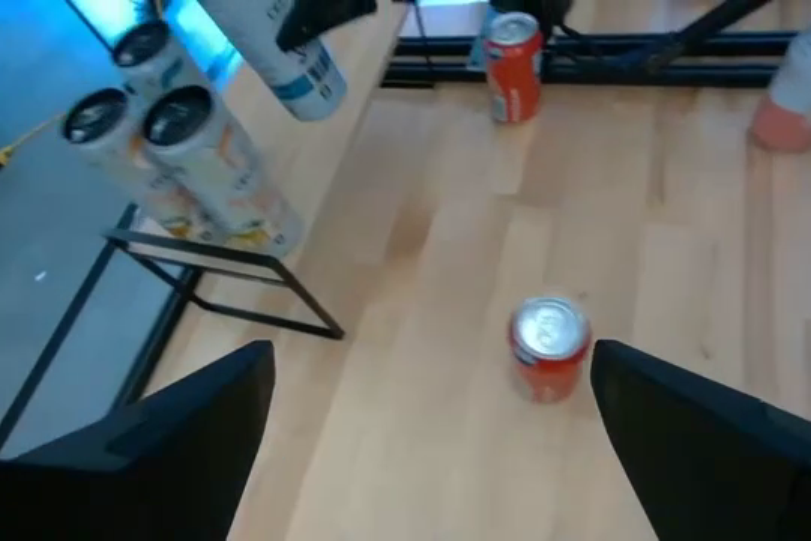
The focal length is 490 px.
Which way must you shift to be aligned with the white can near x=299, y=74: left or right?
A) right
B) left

B

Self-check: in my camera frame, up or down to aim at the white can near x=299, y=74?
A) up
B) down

A

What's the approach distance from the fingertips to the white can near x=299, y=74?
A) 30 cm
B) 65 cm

A

